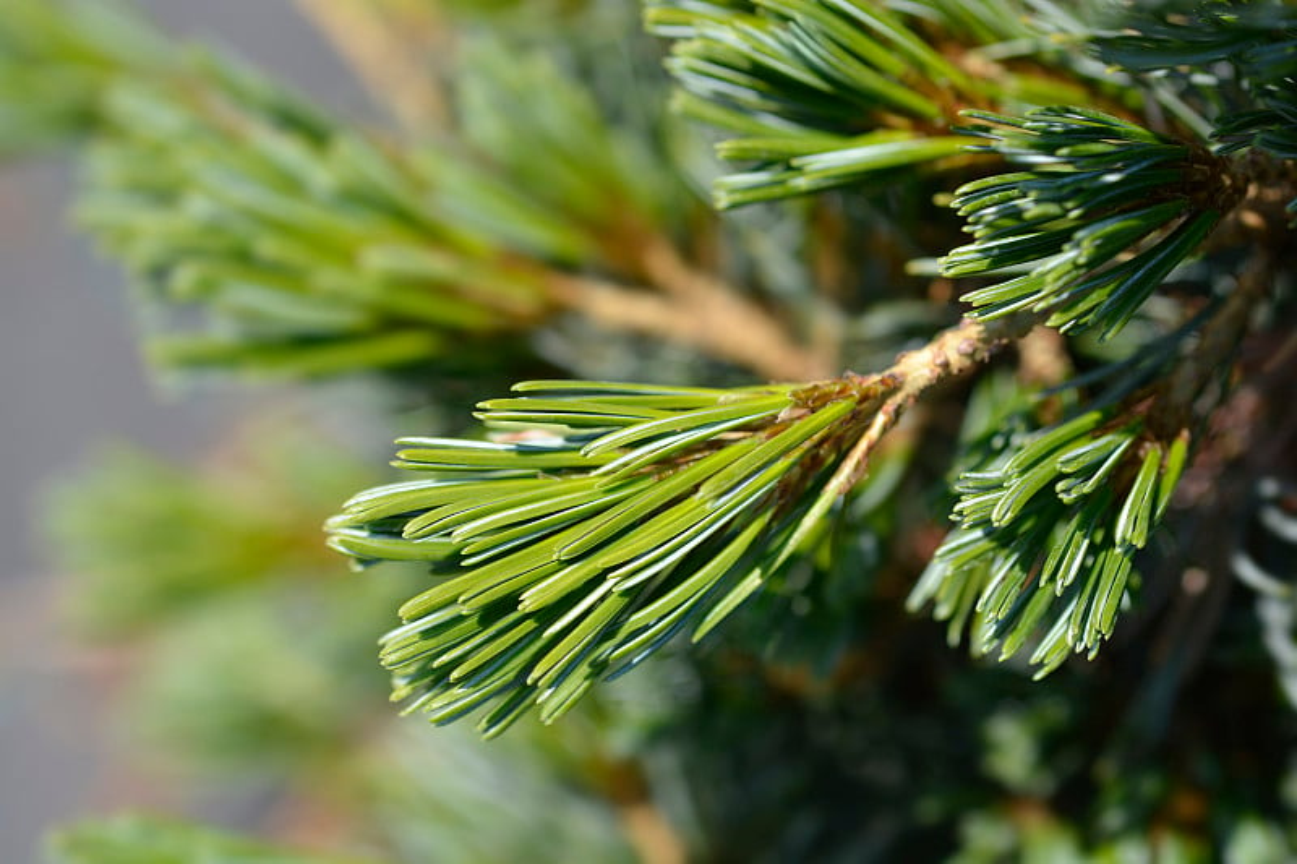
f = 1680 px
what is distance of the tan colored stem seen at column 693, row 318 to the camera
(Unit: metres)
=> 0.233 m.
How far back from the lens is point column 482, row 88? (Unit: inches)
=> Roughly 9.1 in.
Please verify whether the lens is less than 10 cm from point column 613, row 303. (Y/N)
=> N
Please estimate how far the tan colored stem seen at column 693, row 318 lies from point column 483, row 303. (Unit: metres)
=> 0.029 m
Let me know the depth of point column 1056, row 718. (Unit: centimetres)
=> The depth is 21.1 cm.
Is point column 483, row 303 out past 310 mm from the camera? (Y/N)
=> N
